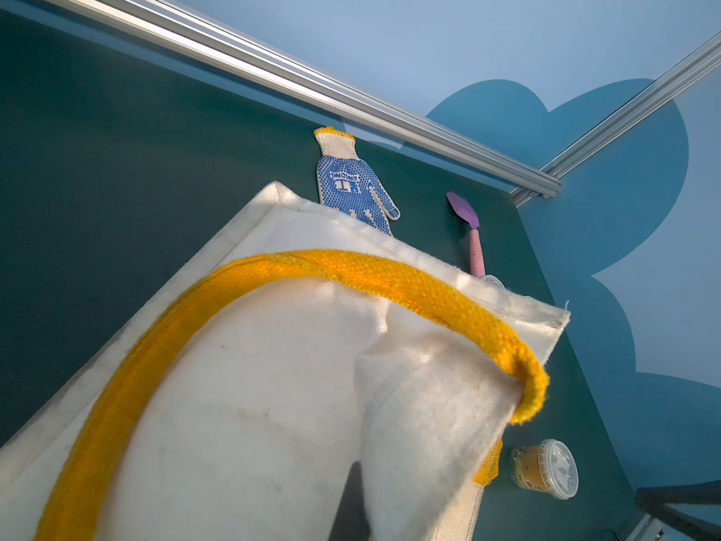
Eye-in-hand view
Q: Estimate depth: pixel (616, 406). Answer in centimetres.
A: about 67.2cm
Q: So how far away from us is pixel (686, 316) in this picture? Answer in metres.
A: about 0.594m
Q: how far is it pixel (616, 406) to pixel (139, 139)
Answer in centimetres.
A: about 99.7cm
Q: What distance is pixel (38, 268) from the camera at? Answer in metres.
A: about 0.251m
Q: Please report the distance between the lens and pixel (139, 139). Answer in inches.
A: about 13.2in
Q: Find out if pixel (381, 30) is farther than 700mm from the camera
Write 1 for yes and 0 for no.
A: 0
